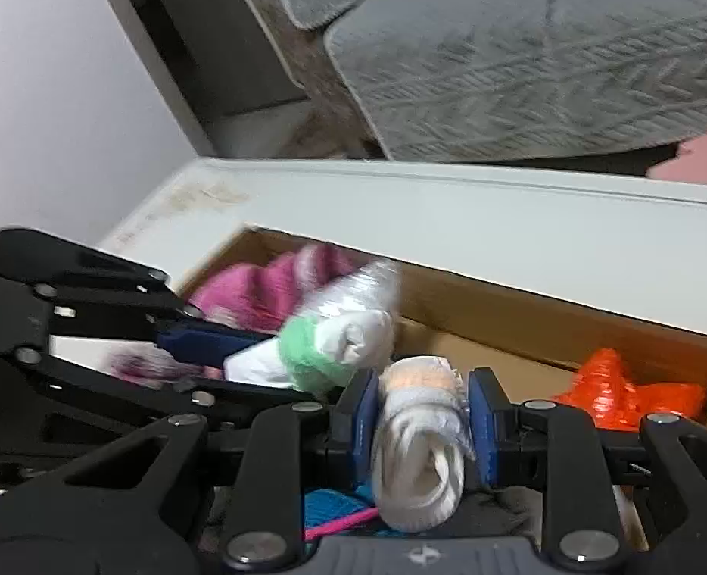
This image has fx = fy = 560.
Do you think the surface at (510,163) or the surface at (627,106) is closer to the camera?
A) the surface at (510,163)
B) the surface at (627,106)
B
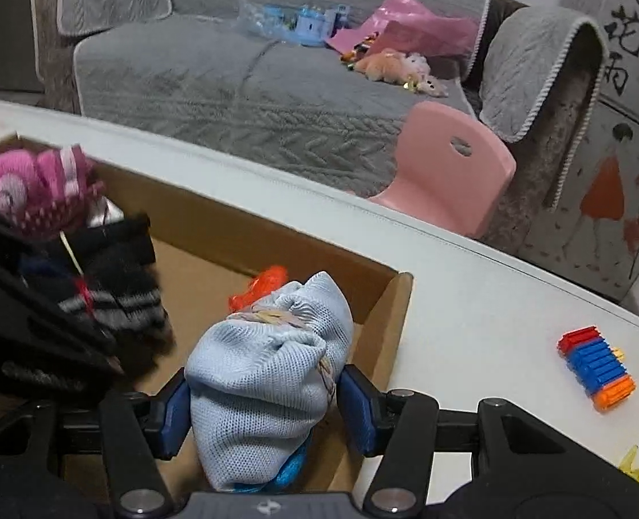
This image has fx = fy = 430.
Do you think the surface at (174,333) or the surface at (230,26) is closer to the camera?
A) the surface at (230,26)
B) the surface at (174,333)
B
